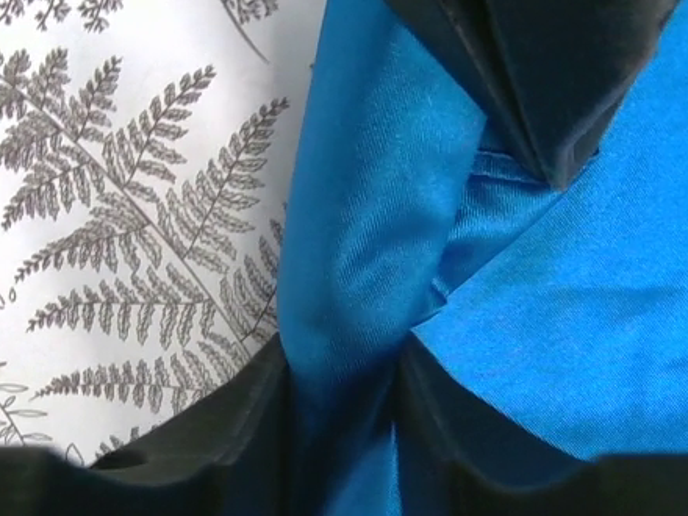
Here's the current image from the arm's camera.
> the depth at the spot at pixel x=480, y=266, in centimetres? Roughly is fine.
15
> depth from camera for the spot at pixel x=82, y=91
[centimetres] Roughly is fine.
14
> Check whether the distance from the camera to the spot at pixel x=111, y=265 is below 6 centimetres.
No.
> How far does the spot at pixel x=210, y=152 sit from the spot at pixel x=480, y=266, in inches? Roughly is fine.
3
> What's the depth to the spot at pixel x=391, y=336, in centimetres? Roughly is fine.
12
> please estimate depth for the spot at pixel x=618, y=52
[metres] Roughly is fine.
0.07
